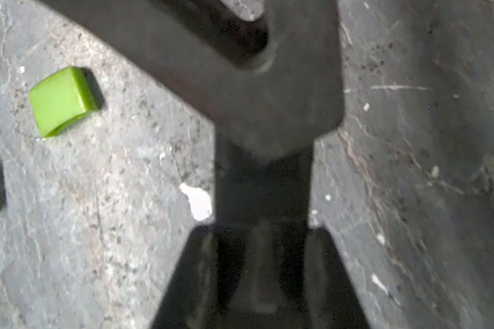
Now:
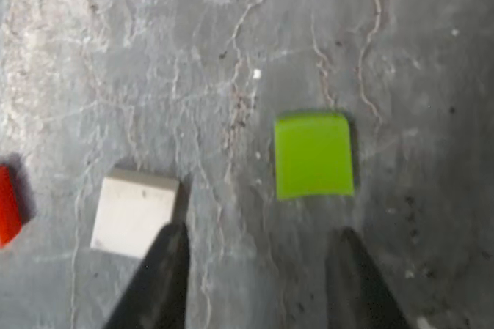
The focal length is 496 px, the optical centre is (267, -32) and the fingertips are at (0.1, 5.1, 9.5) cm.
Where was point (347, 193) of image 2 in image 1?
[94, 117]
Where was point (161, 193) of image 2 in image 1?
out of view
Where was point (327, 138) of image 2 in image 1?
[61, 84]
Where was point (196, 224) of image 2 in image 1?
[12, 189]
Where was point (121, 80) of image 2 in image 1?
out of view
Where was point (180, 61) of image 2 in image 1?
out of view
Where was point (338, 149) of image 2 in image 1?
[70, 88]
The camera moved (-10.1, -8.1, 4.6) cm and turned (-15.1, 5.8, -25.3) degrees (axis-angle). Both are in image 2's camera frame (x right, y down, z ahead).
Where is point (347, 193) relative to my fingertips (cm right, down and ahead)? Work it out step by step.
Match in image 1: (94, 117)
Lens distortion: small
With the camera's turn undone = (94, 117) rotated by (15.1, -5.8, 25.3) degrees = (21, -110)
Parallax in x = 21 − 347 = -326 px
Pixels from centre = 21 − 267 = -246 px
Depth = (focal length × move right − pixels from centre × move ahead) / parallax = (496 × (-10.1) − (-246) × 4.6) / (-326) = (-5009.6 − (-1131.6)) / (-326) = -3878 / (-326) = 11.9 cm
Right of the camera ≈ 1.9 cm
Down from the camera ≈ 5.1 cm
Offset = (right, down, depth) − fingertips = (1.9, 5.1, 11.9) − (0.1, 5.1, 9.5) = (1.8, 0.0, 2.4) cm
Between the fingers? no
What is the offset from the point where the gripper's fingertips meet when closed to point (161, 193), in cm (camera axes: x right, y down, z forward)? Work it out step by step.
Match in image 1: out of view, so can't triangulate
Depth ≈ 11.8 cm
Right of the camera ≈ -2.5 cm
Down from the camera ≈ 5.0 cm
Offset = (right, down, depth) − fingertips = (-2.5, 5.0, 11.8) − (0.1, 5.1, 9.5) = (-2.6, -0.1, 2.3) cm
Between the fingers? no
